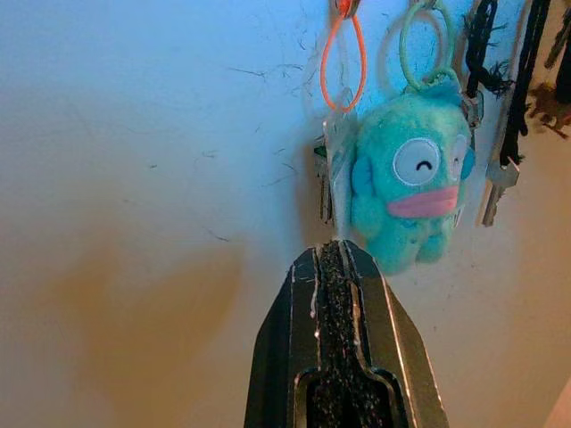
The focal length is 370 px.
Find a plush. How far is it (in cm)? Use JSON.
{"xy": [413, 164], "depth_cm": 13.5}
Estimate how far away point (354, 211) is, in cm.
14.3
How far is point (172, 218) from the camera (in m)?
0.134
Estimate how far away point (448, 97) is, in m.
0.145
